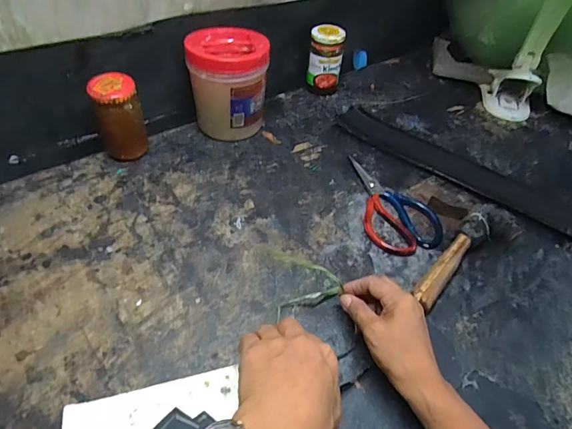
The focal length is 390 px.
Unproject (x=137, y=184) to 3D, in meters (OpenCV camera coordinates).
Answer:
(-0.212, -0.042, 0.554)

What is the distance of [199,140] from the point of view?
2.070ft

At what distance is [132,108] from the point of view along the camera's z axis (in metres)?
0.533

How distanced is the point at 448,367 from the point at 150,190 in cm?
43.3

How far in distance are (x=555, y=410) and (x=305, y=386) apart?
0.936 ft

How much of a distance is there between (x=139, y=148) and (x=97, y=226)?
13.6 cm

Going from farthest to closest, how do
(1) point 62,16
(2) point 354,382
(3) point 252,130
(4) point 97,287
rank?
1. (3) point 252,130
2. (1) point 62,16
3. (4) point 97,287
4. (2) point 354,382

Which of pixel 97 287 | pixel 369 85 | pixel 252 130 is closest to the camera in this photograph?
pixel 97 287

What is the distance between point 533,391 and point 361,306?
19.4 centimetres

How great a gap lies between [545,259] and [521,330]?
4.91 inches

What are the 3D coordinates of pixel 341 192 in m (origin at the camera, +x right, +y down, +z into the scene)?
(0.081, -0.033, 0.573)

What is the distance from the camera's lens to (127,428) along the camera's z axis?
32.8 cm

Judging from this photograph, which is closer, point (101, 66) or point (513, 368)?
point (513, 368)

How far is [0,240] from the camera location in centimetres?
47.4

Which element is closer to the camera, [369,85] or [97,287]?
[97,287]

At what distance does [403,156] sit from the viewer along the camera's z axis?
633mm

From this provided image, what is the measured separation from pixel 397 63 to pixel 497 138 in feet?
0.934

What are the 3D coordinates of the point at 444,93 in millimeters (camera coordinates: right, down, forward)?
(322, -246, 788)

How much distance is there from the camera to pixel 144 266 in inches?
18.23

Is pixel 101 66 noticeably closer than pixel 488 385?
No

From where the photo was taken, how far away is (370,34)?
81.0 centimetres

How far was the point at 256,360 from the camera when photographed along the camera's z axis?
290mm

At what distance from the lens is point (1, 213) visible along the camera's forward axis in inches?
19.70
